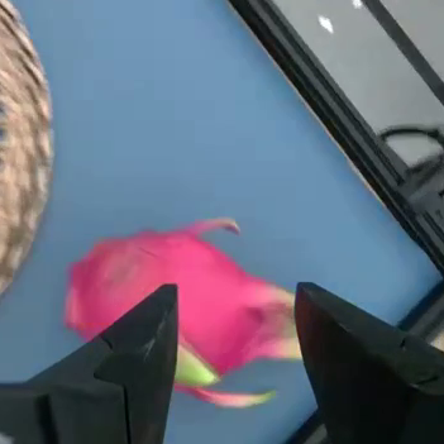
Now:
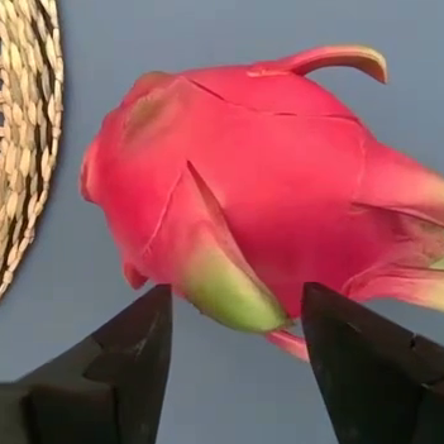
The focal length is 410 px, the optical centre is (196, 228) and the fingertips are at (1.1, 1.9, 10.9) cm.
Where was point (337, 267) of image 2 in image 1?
[235, 344]
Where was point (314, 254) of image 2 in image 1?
[223, 338]
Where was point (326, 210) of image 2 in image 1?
[225, 313]
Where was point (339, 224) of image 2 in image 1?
[232, 320]
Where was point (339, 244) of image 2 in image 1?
[234, 330]
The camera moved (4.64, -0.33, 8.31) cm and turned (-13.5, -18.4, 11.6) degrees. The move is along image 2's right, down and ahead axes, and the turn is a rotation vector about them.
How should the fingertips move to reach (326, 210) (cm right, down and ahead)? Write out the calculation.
Same point in image 1: (225, 313)
Lens distortion: small
With the camera's turn undone = (225, 313) rotated by (13.5, 18.4, -11.6) degrees = (371, 196)
Parallax in x = 371 - 326 = 45 px
Pixels from centre = 371 - 196 = 175 px
Depth = (focal length · move right - pixels from centre · move ahead) / parallax = (410 · 4.64 - 175 · 8.31) / 45 = (1902.4 - 1454.25) / 45 = 448.15 / 45 = 10.0 cm
Right of the camera = (x - centre x) · depth / focal length = (326 - 196) · 10.0 / 410 = 3.2 cm
Down from the camera = (y - centre y) · depth / focal length = (210 - 228) · 10.0 / 410 = -0.4 cm
Offset = (right, down, depth) - fingertips = (3.2, -0.4, 10.0) - (1.1, 1.9, 10.9) = (2.1, -2.3, -0.9) cm
If I closed now, would that point be between the fingertips? no
